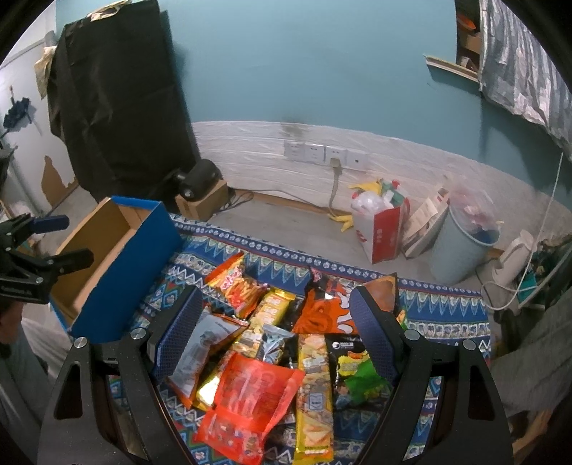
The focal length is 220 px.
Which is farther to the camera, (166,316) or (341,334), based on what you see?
(341,334)

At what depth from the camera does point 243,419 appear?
185 mm

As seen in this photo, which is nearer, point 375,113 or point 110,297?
point 110,297

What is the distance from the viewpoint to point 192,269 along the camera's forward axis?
15.19 inches

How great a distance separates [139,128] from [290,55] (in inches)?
25.82

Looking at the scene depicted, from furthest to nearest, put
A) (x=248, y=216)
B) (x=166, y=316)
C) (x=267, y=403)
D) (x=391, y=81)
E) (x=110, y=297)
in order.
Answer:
(x=248, y=216) > (x=391, y=81) > (x=110, y=297) > (x=267, y=403) > (x=166, y=316)

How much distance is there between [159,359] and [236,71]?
0.94 metres

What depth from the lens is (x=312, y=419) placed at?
18.0 cm

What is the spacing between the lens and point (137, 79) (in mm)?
579

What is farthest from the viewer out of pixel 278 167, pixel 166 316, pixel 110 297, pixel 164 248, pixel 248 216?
pixel 248 216

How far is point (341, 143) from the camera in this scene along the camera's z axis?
30.17 inches

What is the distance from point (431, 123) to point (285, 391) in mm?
816

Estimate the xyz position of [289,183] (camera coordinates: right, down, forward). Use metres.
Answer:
(0.016, -0.227, 1.002)

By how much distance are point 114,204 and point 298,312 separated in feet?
1.72

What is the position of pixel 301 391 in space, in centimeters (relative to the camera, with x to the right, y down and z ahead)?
(2.0, 18.7, 21.2)

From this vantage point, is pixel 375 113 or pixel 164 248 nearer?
pixel 164 248

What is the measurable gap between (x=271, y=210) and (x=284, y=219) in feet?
0.30

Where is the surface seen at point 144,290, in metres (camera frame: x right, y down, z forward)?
(-0.273, 0.114, 0.355)

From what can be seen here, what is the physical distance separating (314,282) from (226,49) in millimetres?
883

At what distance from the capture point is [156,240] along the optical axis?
1.237 feet

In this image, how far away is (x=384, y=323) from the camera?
0.08m

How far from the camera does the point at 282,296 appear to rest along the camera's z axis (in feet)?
1.12

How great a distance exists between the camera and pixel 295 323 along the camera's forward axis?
0.30 m
